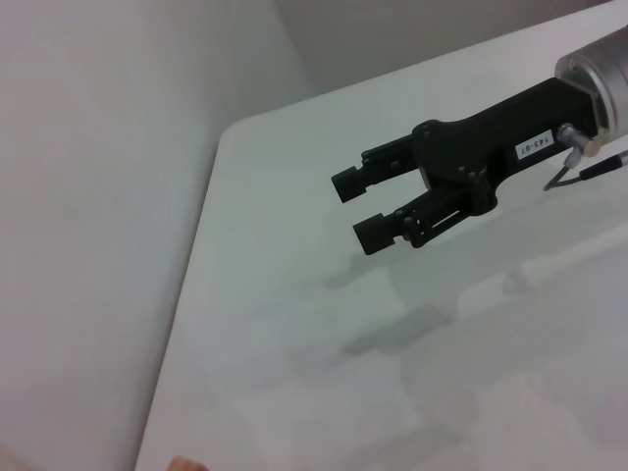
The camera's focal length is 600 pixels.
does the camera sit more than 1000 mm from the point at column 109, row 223 no
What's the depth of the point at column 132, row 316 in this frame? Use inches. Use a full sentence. The depth of the point at column 132, row 316 is 18.9 in.
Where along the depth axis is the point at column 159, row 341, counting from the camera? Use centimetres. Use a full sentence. The range from the camera to the point at column 159, row 341 is 50.7 cm.
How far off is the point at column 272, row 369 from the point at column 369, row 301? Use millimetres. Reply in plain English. Straight-line distance, the point at column 369, row 301 to the point at column 272, row 369: 87 mm.
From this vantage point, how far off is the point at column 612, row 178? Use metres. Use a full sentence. From the lens, the point at column 612, row 178 is about 0.455 m away.
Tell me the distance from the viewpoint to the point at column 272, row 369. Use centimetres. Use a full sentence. From the lens, the point at column 272, row 369 is about 42.9 cm away.
